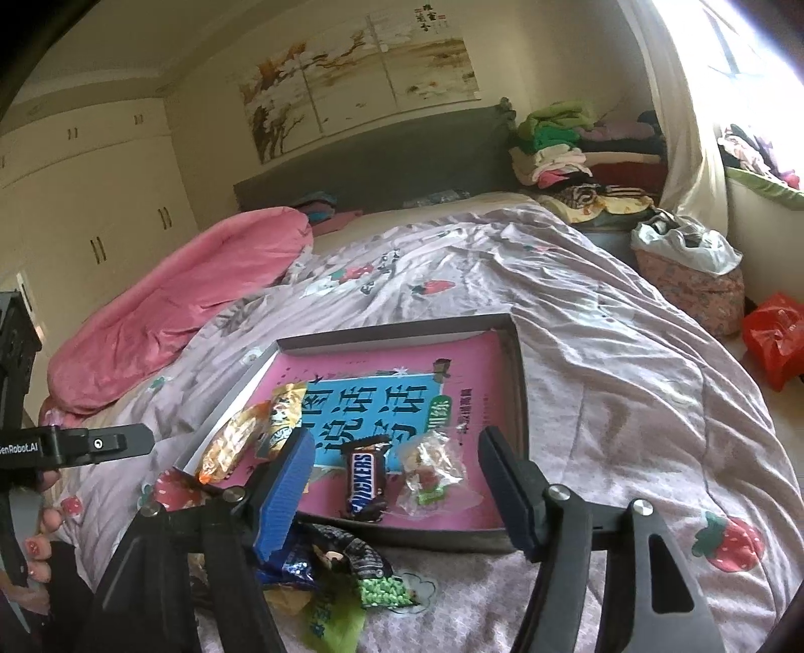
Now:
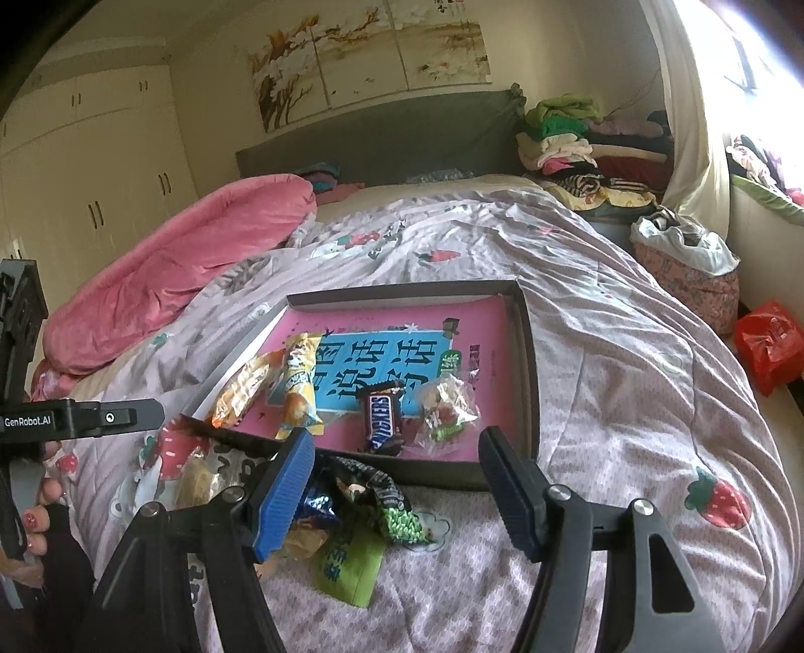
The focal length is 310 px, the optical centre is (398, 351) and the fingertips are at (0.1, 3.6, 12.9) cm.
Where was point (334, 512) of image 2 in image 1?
[312, 578]
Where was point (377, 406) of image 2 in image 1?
[359, 464]
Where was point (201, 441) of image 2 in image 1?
[193, 494]
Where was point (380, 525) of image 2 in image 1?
[356, 593]
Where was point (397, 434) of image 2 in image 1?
[378, 497]
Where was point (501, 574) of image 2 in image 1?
[485, 639]
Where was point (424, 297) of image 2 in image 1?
[415, 337]
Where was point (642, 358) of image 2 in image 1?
[647, 391]
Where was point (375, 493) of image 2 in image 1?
[350, 563]
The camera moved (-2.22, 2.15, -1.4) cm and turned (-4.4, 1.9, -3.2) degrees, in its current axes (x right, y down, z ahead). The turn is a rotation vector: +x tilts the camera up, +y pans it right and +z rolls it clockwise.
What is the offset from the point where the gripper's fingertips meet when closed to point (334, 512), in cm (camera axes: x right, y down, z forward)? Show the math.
In image 1: (312, 578)
Lens distortion: too large to triangulate
Depth by eye ≈ 15.4 cm
Right of the camera ≈ -3.6 cm
Down from the camera ≈ 9.1 cm
Offset = (right, down, depth) - fingertips = (-3.6, 9.1, 15.4) - (0.1, 3.6, 12.9) = (-3.7, 5.5, 2.5) cm
If I closed now, would that point be between the fingertips? no
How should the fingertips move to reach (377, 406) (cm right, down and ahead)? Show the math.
In image 1: (359, 464)
Lens distortion: small
Without the rotation = (359, 464) rotated by (4.4, -1.9, 3.2) degrees = (344, 436)
Parallax in x = 344 - 377 = -33 px
Pixels from centre = 344 - 398 = -54 px
Depth = (focal length · move right - pixels from centre · move ahead) / parallax = (310 · (-2.22) - (-54) · (-1.4)) / (-33) = (-688.2 - 75.6) / (-33) = -763.8 / (-33) = 23.1 cm
Right of the camera = (x - centre x) · depth / focal length = (377 - 398) · 23.1 / 310 = -1.6 cm
Down from the camera = (y - centre y) · depth / focal length = (406 - 351) · 23.1 / 310 = 4.1 cm
Offset = (right, down, depth) - fingertips = (-1.6, 4.1, 23.1) - (0.1, 3.6, 12.9) = (-1.7, 0.5, 10.2) cm
If I closed now, would that point be between the fingertips? no
